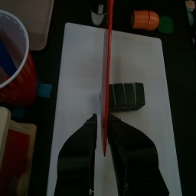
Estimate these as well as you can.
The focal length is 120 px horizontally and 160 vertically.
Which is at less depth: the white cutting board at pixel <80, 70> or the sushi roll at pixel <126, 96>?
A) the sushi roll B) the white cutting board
A
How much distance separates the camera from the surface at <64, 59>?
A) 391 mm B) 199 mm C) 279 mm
C
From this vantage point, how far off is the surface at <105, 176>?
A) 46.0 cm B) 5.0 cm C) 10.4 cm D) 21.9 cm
D
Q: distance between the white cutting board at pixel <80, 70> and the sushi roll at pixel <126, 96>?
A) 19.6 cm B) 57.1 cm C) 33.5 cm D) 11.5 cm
D
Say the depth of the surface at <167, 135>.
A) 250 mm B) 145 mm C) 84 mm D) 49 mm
A
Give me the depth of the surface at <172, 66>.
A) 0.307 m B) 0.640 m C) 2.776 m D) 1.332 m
A
